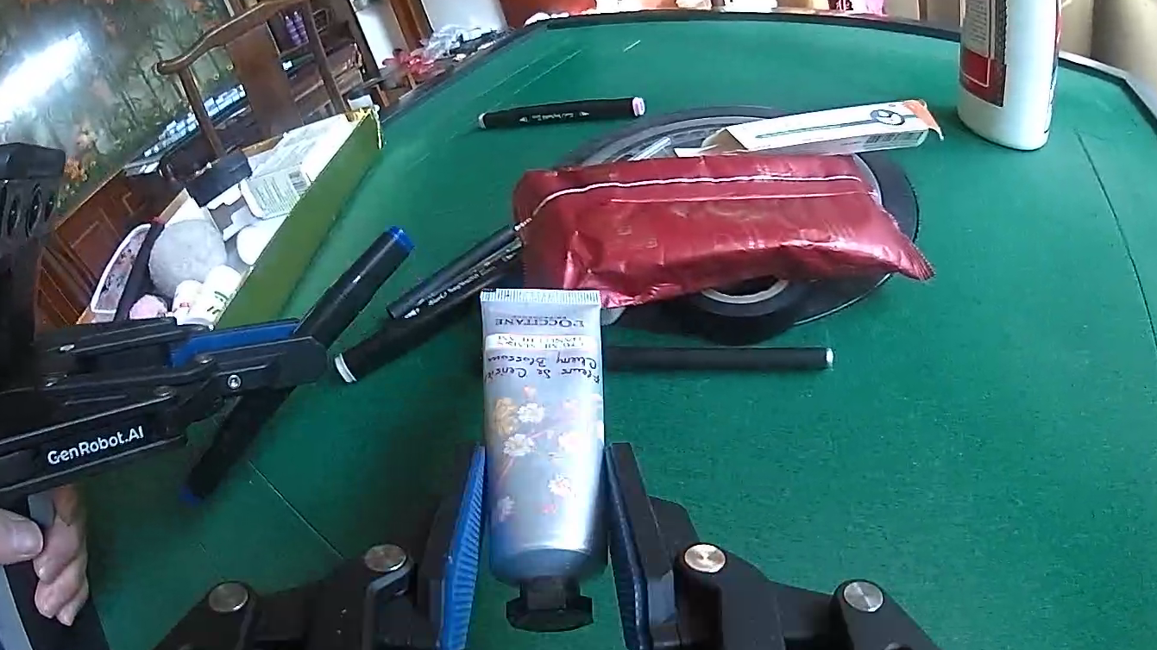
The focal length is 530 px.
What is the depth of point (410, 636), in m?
0.066
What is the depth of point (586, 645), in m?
0.136
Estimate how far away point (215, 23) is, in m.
2.452
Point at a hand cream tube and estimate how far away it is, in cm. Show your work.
Position in the image: (543, 425)
Edge pixels: (487, 460), (601, 457)
Span in pixels = √((601 - 487)² + (460 - 457)²) = 114 px
True span ≈ 2.5 cm
Distance from the camera = focal length · true span / span in pixels = 530 · 2.5 / 114 = 11.6 cm
